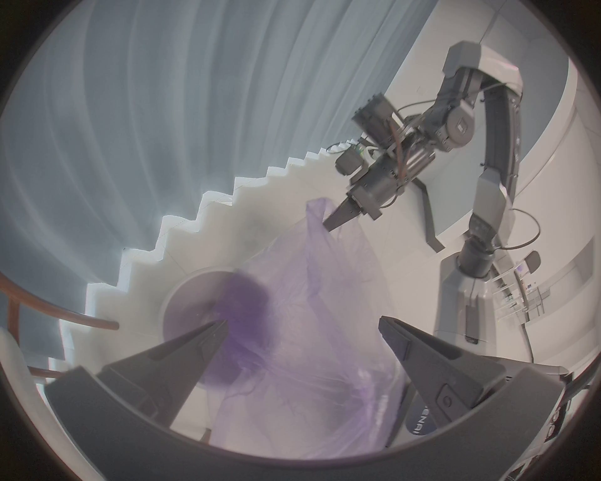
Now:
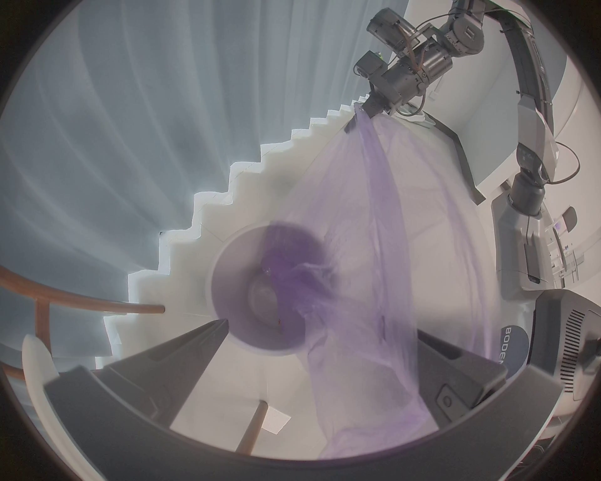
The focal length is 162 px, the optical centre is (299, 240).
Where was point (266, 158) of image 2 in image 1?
[238, 192]
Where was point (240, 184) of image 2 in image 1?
[208, 214]
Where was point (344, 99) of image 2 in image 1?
[325, 143]
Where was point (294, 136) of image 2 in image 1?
[269, 173]
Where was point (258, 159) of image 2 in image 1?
[230, 192]
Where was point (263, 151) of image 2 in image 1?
[237, 184]
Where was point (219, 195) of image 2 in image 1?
[187, 222]
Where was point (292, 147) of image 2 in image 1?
[266, 184]
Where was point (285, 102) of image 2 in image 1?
[265, 143]
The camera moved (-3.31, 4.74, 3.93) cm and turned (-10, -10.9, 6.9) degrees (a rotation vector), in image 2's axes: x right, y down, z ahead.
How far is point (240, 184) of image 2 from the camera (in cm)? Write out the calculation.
Match in image 1: (208, 214)
Lens distortion: too large to triangulate
Depth ≈ 64.1 cm
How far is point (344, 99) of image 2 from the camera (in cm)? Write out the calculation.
Match in image 1: (325, 143)
Lens distortion: too large to triangulate
Depth ≈ 93.5 cm
